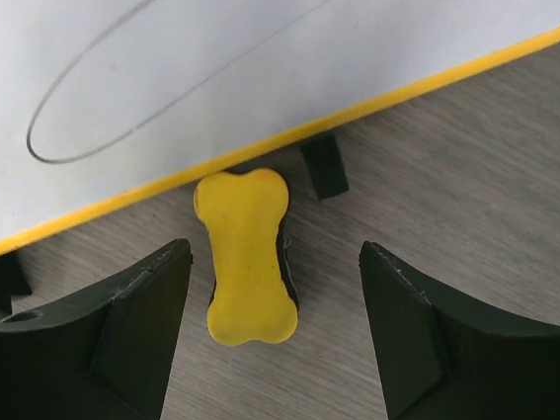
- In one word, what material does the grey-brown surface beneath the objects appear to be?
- Wood
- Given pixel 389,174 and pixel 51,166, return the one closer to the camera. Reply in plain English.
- Pixel 51,166, I think.
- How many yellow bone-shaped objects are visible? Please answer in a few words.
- Only one.
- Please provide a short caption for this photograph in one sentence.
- A yellow, bone-shaped object lies between two dark gripper fingers beside a yellow-edged white board.
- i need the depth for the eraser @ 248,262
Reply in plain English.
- I'd estimate 15.5 cm.
